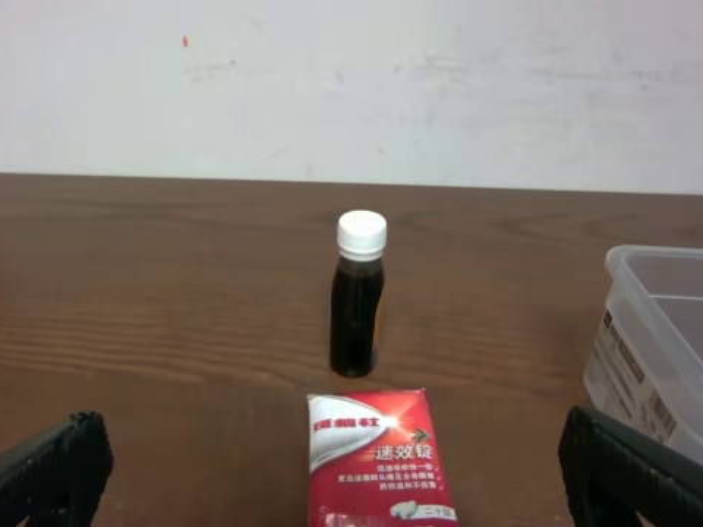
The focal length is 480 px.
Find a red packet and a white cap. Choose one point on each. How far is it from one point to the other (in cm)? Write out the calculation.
Red packet: at (377, 473), depth ≈ 23.0 cm
White cap: at (361, 226), depth ≈ 28.2 cm
Difference in the image plane ≈ 12.4 cm
Depth difference = 28.2 - 23.0 = 5.2 cm
Total distance = √(difference in the image plane² + depth difference²) = √(12.4² + 5.2²) = 13.4 cm
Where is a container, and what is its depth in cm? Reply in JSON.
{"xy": [687, 372], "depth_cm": 21.0}
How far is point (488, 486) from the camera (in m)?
0.265
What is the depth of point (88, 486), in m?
0.088
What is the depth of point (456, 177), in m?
0.597
